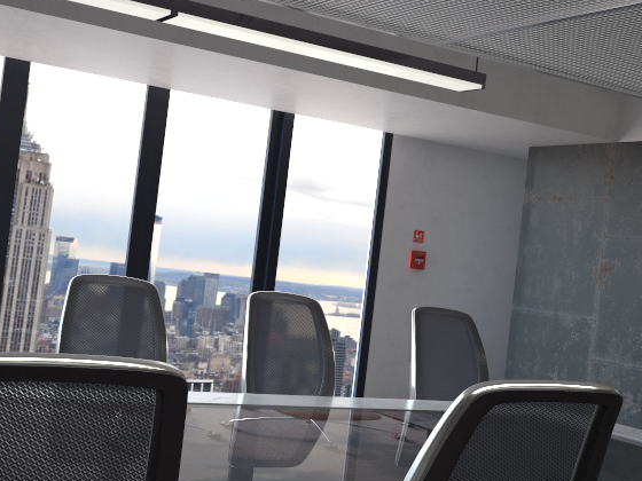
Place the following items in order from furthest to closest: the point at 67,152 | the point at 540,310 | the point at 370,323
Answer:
the point at 370,323 → the point at 540,310 → the point at 67,152

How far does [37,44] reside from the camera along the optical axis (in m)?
6.62

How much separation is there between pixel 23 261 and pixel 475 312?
4377 mm

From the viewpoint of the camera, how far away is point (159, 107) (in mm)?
8132

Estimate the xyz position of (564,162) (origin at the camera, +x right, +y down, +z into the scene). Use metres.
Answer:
(2.04, -0.66, 8.60)

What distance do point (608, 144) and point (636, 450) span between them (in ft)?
15.2

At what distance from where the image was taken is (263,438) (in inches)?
129

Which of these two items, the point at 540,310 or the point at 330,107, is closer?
the point at 330,107

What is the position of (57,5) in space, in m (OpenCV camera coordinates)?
(-1.50, -1.34, 5.71)

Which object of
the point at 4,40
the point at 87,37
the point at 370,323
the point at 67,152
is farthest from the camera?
the point at 370,323

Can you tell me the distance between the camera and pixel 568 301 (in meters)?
8.40

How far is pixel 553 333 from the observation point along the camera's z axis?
8502mm

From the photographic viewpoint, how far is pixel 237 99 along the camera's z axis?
26.4 ft

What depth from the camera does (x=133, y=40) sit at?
6155mm

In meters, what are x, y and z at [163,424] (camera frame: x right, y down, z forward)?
(-0.24, 0.28, 1.55)

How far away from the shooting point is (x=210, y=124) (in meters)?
8.39

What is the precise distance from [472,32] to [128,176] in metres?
4.52

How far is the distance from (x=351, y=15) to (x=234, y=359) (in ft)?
16.5

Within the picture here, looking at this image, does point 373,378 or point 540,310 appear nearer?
point 540,310

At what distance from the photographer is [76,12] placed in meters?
5.77

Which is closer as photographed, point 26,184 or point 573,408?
point 573,408

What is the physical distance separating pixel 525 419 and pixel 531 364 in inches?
270

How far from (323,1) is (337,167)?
5.15 metres
